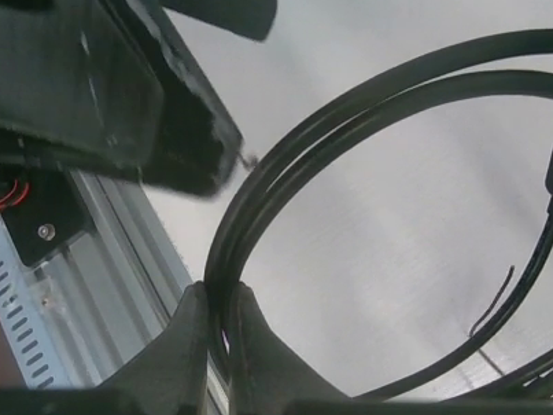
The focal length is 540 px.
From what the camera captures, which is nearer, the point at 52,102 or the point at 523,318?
the point at 52,102

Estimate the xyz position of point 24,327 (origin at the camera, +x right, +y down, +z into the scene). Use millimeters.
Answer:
(-206, 98, 414)

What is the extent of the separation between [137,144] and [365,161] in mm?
301

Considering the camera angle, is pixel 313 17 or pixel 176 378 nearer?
pixel 176 378

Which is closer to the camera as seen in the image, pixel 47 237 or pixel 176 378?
pixel 176 378

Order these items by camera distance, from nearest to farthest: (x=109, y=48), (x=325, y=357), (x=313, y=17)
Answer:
(x=109, y=48)
(x=325, y=357)
(x=313, y=17)

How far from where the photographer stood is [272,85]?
0.400 metres

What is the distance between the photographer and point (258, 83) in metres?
0.403

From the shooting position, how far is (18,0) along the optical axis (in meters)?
0.071

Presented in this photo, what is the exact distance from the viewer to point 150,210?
40.6cm

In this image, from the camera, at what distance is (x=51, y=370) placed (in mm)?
401

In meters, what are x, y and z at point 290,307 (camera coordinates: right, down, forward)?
(0.009, 0.068, 0.365)

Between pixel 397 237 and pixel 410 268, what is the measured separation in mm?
22

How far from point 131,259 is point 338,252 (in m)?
0.158

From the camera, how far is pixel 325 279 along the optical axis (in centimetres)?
36.3

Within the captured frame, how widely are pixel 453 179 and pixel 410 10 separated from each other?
4.79 inches

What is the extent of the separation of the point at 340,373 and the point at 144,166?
29.6 centimetres

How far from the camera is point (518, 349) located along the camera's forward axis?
32.7 centimetres

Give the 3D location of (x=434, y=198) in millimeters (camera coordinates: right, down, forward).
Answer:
(100, -5, 356)

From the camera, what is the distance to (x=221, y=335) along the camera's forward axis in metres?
0.136

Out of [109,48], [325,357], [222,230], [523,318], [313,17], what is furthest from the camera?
[313,17]

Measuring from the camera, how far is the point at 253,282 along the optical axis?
37.5cm

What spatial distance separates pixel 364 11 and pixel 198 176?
0.342 metres
